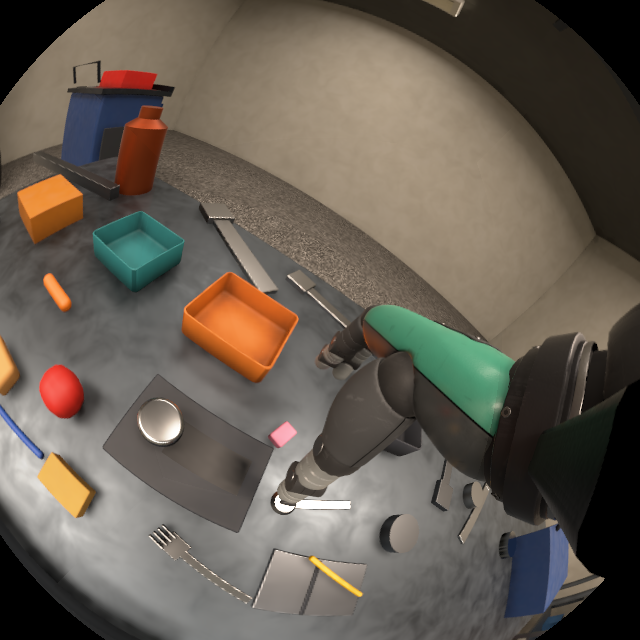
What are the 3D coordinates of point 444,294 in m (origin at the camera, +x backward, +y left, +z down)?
(-4.575, -2.731, -0.559)

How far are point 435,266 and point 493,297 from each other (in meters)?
1.661

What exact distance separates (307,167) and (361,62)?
2489 mm

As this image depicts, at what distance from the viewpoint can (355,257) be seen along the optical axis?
3.141m

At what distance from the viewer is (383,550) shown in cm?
21.3

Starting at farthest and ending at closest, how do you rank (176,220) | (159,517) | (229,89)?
(229,89) → (176,220) → (159,517)

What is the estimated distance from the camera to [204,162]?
9.435 ft

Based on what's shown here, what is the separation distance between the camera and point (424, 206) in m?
3.678

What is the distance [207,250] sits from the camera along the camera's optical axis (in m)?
0.427

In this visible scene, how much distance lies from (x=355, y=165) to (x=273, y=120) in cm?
191.0

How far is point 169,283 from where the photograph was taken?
32.9cm

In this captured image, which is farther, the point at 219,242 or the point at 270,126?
the point at 270,126

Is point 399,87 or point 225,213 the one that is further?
point 399,87

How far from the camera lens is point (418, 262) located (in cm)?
435.5

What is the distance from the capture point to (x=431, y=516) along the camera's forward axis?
28.4cm

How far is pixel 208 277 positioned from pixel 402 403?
15.63 inches

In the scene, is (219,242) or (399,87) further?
(399,87)

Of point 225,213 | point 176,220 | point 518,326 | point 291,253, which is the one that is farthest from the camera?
point 518,326

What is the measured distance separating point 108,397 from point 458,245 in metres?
5.022

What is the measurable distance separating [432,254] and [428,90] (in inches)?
130.05

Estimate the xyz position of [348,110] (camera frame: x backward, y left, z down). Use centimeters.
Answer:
(-294.2, -51.1, -375.4)

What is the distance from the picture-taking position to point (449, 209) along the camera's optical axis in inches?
139.89

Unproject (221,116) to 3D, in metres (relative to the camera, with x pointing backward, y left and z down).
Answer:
(-3.323, 2.129, -4.399)
